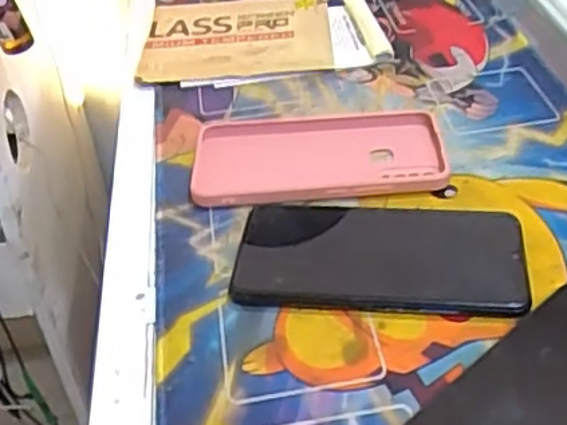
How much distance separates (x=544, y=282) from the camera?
15.68 inches

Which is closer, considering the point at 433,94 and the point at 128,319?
the point at 128,319

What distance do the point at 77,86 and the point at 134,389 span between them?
95.1 centimetres

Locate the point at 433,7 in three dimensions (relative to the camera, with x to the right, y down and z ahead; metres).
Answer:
(0.130, -0.178, 0.647)

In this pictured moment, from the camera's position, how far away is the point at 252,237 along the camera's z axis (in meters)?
0.448

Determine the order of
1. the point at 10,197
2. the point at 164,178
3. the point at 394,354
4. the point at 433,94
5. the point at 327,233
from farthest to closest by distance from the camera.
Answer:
the point at 10,197, the point at 433,94, the point at 164,178, the point at 327,233, the point at 394,354

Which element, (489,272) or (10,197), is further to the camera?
(10,197)

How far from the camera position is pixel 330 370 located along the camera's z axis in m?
0.374

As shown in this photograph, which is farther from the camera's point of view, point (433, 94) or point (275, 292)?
point (433, 94)

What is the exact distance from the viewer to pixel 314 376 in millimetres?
374

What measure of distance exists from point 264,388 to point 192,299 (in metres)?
0.070

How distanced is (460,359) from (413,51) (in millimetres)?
292

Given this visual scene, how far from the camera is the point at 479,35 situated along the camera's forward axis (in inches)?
23.81

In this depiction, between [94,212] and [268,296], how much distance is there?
84.4 centimetres

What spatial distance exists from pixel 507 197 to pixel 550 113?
4.00 inches

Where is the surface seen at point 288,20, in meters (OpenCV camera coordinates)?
(0.005, -0.161, 0.633)

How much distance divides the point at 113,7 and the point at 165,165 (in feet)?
2.337

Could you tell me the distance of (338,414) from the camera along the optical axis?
0.356 metres

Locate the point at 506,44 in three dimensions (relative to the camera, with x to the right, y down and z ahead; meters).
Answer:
(0.176, -0.132, 0.590)

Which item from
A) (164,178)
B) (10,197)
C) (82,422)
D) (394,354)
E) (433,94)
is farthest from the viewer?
(82,422)

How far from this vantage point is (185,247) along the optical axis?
448mm

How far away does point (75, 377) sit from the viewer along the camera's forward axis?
103.9 centimetres

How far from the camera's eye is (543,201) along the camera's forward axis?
45.0 centimetres
